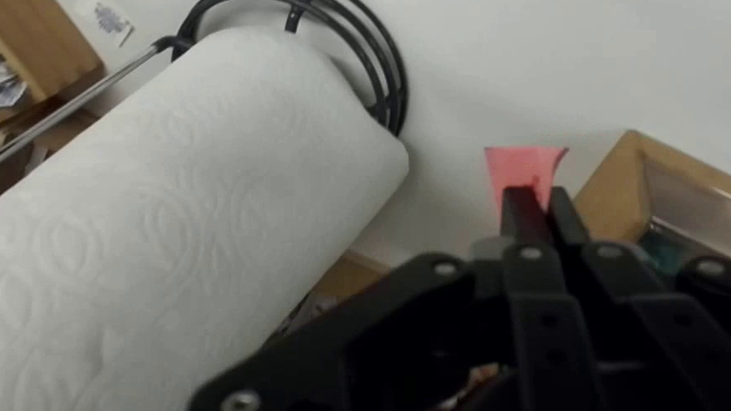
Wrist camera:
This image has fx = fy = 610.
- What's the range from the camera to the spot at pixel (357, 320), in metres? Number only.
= 0.107
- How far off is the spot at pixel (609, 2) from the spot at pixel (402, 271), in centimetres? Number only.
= 30.6
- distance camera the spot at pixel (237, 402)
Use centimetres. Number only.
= 9.0
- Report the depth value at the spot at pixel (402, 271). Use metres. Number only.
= 0.122
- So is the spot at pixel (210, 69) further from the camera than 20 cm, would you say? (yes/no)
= yes
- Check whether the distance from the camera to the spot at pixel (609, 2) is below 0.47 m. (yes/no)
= yes
